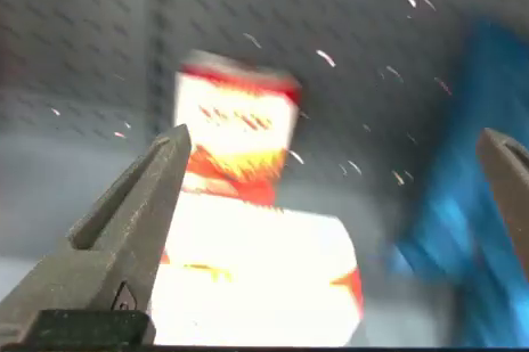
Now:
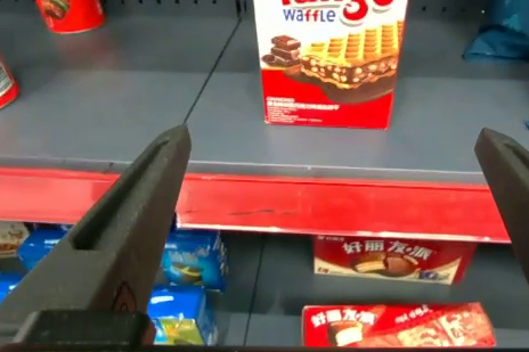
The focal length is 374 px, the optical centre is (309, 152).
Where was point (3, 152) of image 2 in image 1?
out of view
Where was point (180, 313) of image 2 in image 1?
out of view
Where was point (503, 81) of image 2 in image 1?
[412, 306]
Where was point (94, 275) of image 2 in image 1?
on the gripper
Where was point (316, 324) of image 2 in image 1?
out of view
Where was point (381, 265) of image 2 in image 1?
out of view
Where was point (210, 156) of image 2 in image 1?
out of view
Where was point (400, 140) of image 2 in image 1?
out of view
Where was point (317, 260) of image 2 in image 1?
out of view
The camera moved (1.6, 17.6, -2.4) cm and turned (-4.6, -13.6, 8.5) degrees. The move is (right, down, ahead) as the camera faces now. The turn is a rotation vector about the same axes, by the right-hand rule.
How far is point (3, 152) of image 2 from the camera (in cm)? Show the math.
In image 1: out of view, so can't triangulate
Estimated depth ≈ 29.4 cm
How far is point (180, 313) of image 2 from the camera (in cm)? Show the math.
In image 1: out of view, so can't triangulate
Estimated depth ≈ 52.0 cm
